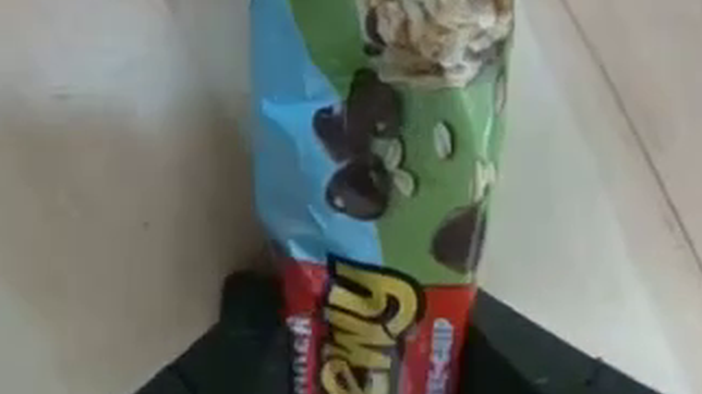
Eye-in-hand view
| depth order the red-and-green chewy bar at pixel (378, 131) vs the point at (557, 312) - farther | point at (557, 312) |
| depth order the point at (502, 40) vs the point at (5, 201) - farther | point at (5, 201) |
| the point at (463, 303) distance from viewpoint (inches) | 3.3 |
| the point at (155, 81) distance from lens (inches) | 3.8 |
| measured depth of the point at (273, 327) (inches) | 3.3 |
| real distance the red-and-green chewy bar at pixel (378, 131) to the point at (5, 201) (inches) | 2.3 |
